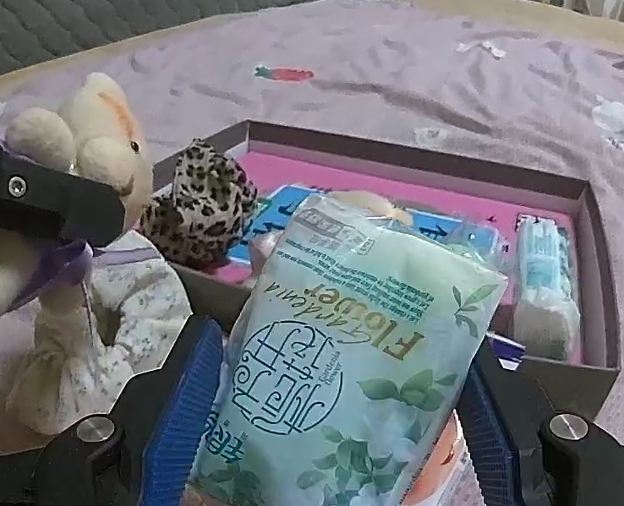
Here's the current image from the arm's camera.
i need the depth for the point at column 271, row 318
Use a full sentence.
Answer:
The point at column 271, row 318 sits 5 inches from the camera.
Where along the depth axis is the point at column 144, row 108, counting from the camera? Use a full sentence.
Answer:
Looking through the camera, the point at column 144, row 108 is about 21 inches away.
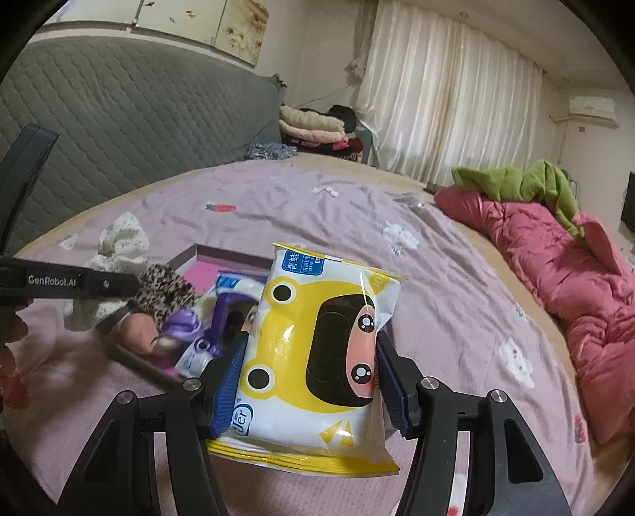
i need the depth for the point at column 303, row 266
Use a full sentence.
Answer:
The point at column 303, row 266 sits 5 inches from the camera.
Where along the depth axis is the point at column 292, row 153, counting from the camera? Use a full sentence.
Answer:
Looking through the camera, the point at column 292, row 153 is about 57 inches away.
